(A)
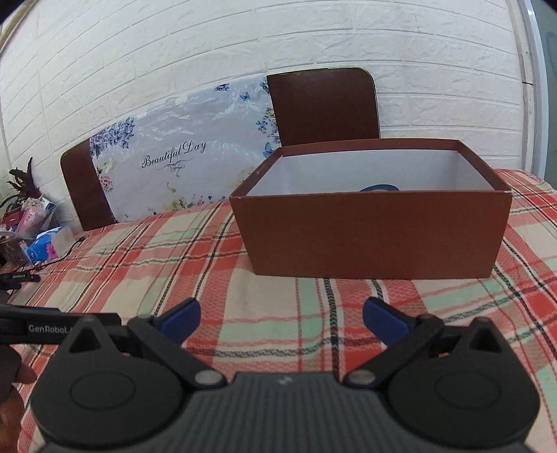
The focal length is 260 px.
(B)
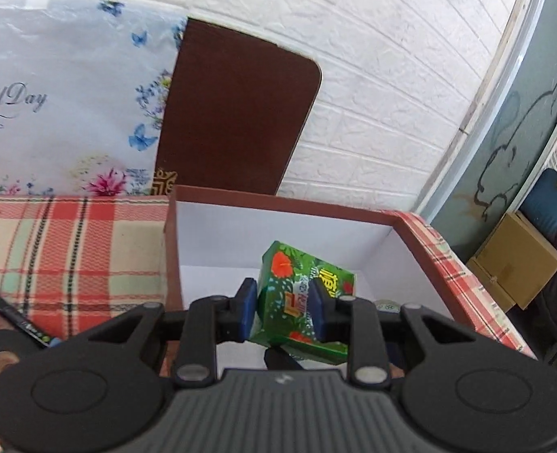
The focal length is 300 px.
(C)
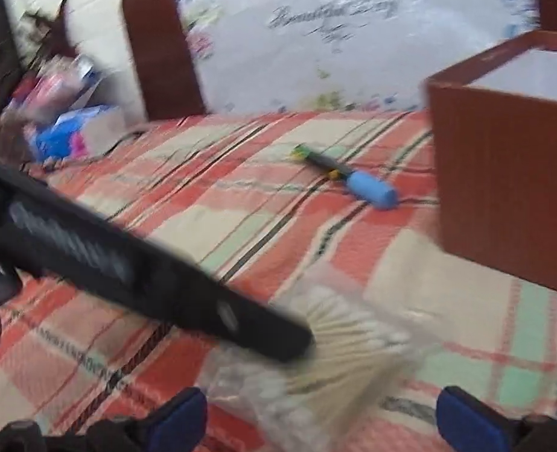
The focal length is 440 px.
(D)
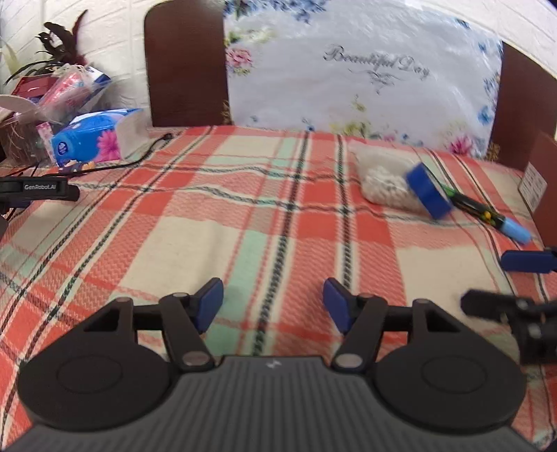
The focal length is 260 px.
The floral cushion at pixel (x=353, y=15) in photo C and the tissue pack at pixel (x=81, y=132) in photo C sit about 0.410 m from each other.
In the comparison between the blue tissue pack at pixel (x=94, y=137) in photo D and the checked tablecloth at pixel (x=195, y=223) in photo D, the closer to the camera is the checked tablecloth.
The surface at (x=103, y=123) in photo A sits 0.480 m from the camera.
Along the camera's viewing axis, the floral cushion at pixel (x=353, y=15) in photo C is 0.487 m out.
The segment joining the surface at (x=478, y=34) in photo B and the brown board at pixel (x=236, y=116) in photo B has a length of 0.606 m.
